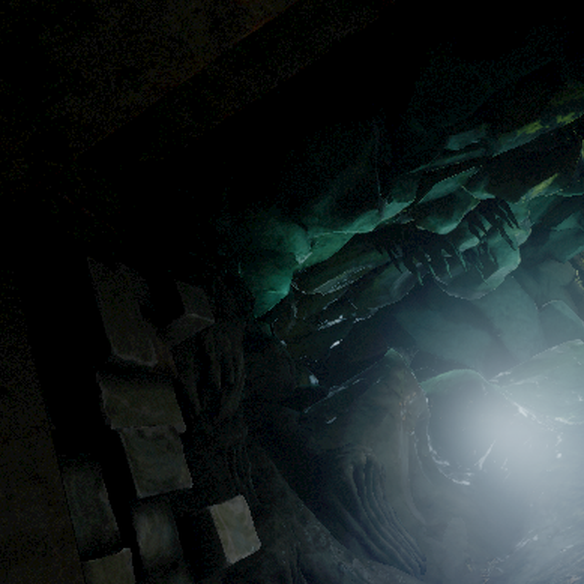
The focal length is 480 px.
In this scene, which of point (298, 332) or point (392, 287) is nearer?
point (392, 287)

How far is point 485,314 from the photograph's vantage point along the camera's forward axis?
25.2 meters

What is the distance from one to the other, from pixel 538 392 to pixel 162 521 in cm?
2051

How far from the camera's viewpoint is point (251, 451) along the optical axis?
6.33 m

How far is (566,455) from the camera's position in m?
9.60

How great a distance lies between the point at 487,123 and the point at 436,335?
14.9 metres

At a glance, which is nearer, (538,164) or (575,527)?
(575,527)

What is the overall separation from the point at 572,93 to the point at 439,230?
233 inches

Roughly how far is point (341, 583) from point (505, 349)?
2180 cm

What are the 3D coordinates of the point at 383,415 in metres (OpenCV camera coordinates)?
(1.81, 2.40, 9.18)

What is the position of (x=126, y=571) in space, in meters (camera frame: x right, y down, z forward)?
(-0.72, 1.23, 2.13)

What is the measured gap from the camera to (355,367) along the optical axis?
10562mm

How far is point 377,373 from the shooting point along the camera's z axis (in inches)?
403

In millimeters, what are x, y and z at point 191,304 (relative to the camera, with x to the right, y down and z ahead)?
(-689, 86, 3411)

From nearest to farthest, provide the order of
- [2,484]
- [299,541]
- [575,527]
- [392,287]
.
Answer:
[2,484]
[299,541]
[575,527]
[392,287]

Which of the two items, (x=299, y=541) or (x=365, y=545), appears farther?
(x=365, y=545)

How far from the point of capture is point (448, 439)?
12461 millimetres

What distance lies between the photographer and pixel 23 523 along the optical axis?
1.56 metres

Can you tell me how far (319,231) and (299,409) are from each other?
491 cm

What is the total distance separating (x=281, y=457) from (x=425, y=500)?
3449 millimetres

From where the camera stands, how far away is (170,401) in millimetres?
2989

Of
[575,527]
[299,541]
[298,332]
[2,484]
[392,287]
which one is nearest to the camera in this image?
[2,484]

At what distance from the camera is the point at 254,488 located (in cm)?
592
